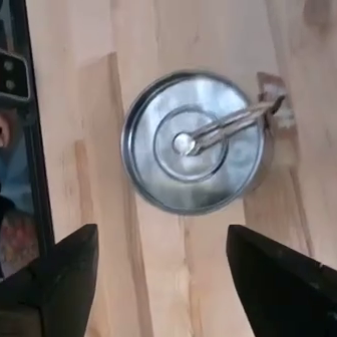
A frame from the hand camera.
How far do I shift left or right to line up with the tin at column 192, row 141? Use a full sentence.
Measured sideways from the fingers, the position of the tin at column 192, row 141 is 1.7 cm to the right.

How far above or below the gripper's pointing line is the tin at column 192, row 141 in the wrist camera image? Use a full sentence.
In tool coordinates, the vertical delta from the gripper's pointing axis to the tin at column 192, row 141 is 1.6 cm up.

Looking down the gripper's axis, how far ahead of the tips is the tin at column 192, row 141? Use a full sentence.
Depth-wise, along the approach, the tin at column 192, row 141 lies in front of the fingers by 6.7 cm.

